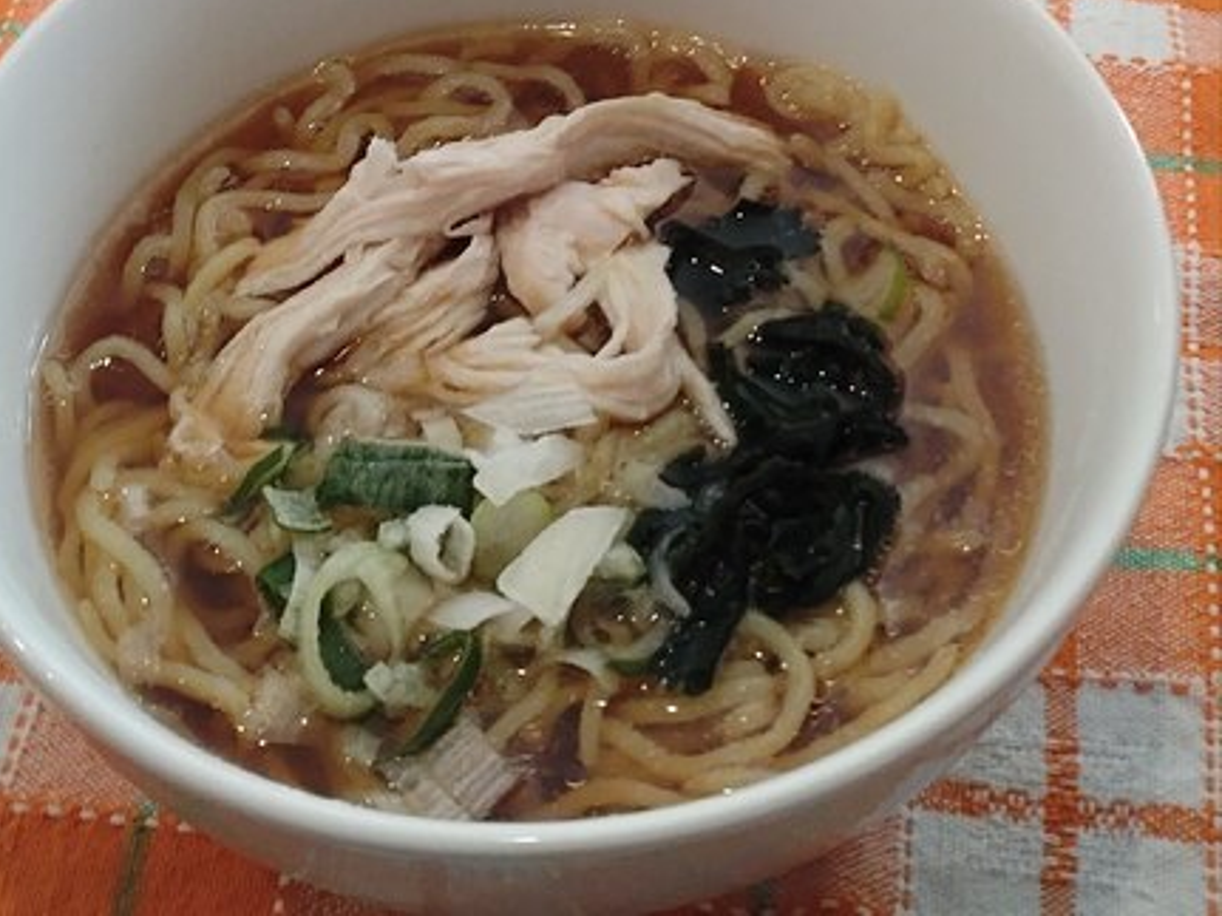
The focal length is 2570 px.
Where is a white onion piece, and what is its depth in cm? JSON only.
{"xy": [452, 778], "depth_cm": 34.1}
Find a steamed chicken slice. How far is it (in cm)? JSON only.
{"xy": [500, 180], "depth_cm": 39.5}
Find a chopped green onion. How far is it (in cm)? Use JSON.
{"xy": [395, 477], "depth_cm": 36.0}
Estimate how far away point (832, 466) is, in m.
0.369
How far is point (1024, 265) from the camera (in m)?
0.383
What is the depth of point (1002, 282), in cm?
38.8
